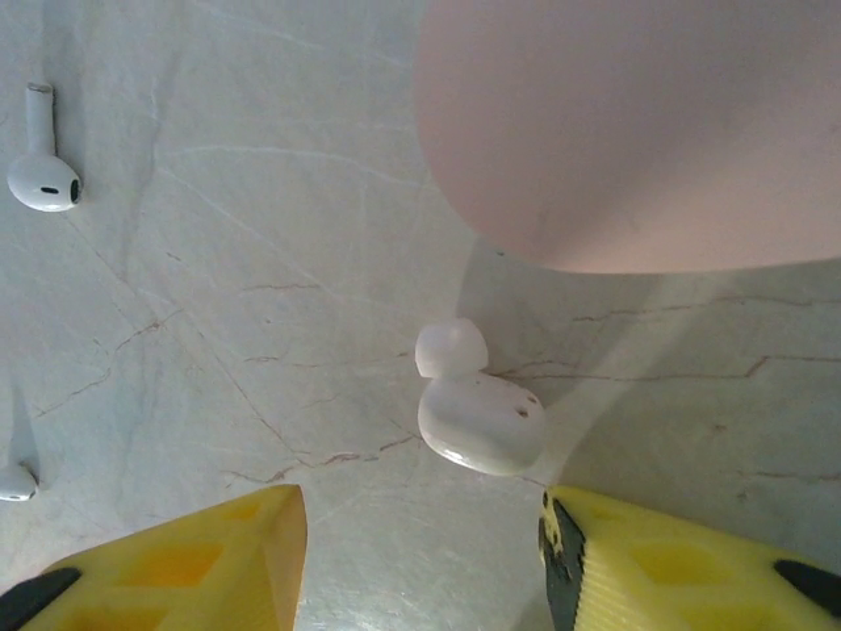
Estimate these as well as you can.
A list of the two items meant to run from right to left was accidentally written left to right. Which item heads that mistaken list, the loose white earbud seen at (x=480, y=418) or the stemmed white earbud seen at (x=40, y=172)?
[a] the stemmed white earbud
[b] the loose white earbud
Answer: [a]
Pulled directly away from the camera, would the loose white earbud seen at (x=480, y=418) lead the way ahead of the stemmed white earbud seen at (x=40, y=172)?
[a] no
[b] yes
Answer: [a]
A shout from the camera bounces off each object. Which of the loose white earbud seen at (x=480, y=418) or the stemmed white earbud seen at (x=40, y=172) sends its echo back quicker?
[a] the stemmed white earbud
[b] the loose white earbud
Answer: [b]
If the image centre were the origin and the x-axis pointed left, would the stemmed white earbud seen at (x=40, y=172)'s x value be negative or positive?
[a] negative
[b] positive
Answer: [b]
